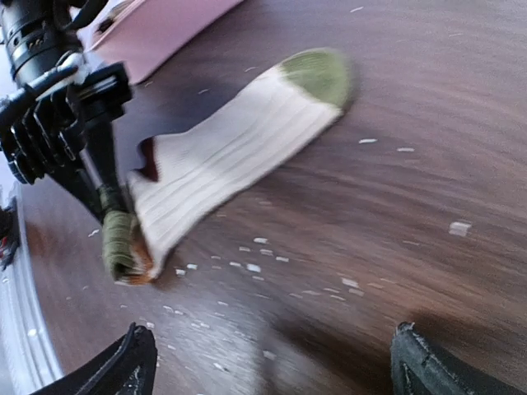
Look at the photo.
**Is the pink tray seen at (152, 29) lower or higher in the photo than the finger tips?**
Higher.

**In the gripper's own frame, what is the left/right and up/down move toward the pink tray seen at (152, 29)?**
Left 14.0 centimeters and up 16.0 centimeters.

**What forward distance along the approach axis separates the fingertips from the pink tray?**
Roughly 26.7 centimeters.

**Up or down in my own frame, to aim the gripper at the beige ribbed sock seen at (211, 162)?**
Up.

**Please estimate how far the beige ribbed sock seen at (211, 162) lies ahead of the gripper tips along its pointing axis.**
Roughly 11.7 centimeters.

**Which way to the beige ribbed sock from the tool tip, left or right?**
Left.

